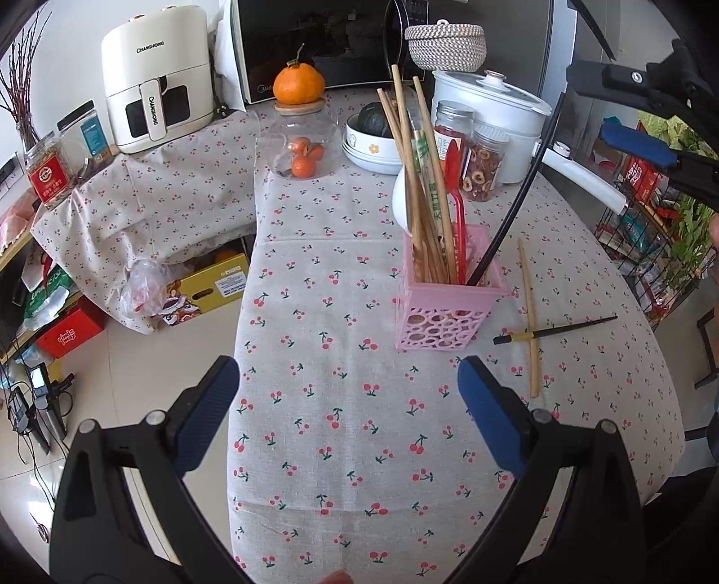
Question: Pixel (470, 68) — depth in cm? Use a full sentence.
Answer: The depth at pixel (470, 68) is 38 centimeters.

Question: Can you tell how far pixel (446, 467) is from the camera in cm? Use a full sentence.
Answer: From the look of it, pixel (446, 467) is 18 centimeters from the camera.

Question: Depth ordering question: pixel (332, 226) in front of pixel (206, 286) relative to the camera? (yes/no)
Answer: Yes

